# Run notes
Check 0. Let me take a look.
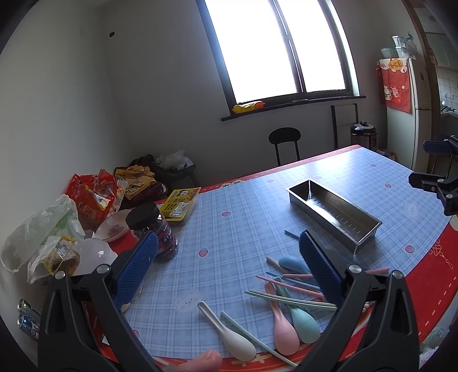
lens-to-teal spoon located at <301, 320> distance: 20.0 centimetres.
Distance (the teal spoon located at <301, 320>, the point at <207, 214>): 43.2 centimetres.
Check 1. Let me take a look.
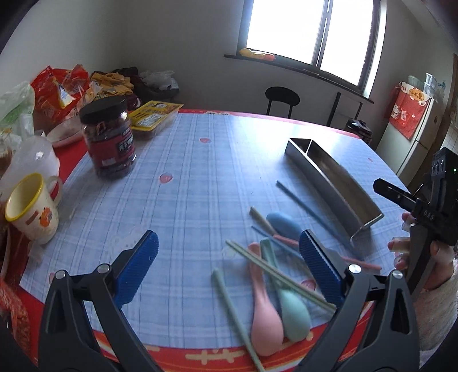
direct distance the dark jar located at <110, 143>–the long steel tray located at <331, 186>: 40.4 centimetres.
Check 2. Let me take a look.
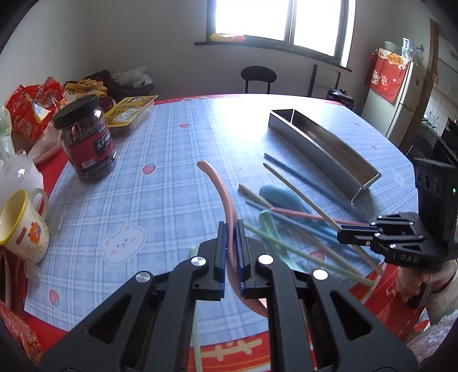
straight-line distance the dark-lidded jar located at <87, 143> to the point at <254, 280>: 29.8 centimetres.
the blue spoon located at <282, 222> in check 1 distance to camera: 24.9 centimetres.
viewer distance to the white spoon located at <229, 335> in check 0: 20.9 centimetres.
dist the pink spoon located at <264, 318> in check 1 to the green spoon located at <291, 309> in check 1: 3.5 centimetres.
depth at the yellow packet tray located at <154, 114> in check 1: 42.4 centimetres.
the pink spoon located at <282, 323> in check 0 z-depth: 20.7 centimetres.
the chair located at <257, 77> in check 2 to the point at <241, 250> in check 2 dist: 123.4 centimetres.
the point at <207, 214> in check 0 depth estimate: 57.2 centimetres.
